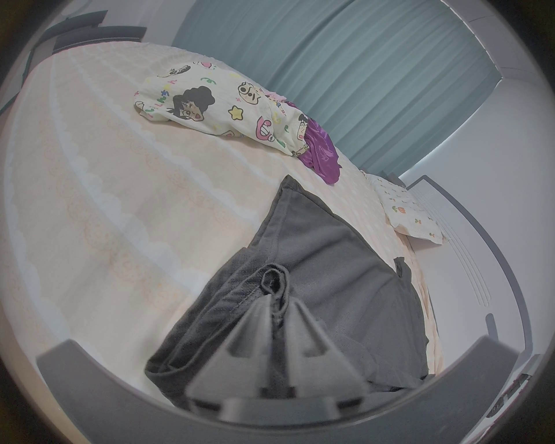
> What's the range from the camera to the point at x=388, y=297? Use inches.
About 8.8 in.
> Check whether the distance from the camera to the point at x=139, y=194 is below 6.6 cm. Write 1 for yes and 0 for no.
0
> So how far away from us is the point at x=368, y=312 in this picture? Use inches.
Approximately 6.5 in.
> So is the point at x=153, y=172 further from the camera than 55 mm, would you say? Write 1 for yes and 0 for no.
1
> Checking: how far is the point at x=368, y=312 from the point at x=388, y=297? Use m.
That's roughly 0.105 m.
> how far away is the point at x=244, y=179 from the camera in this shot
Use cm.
The point at x=244, y=179 sits about 16.9 cm away.
